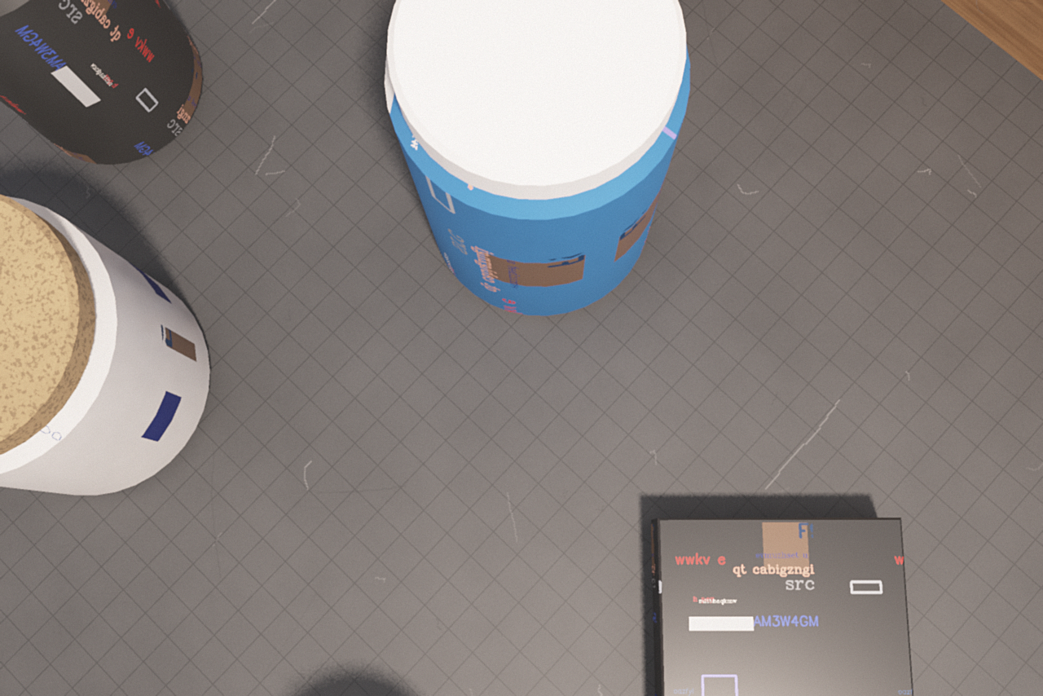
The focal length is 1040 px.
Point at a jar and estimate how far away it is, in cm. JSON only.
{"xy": [538, 137], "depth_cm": 27.0}
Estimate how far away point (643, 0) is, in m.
0.276
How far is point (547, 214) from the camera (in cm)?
28.5
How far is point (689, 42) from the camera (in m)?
0.430
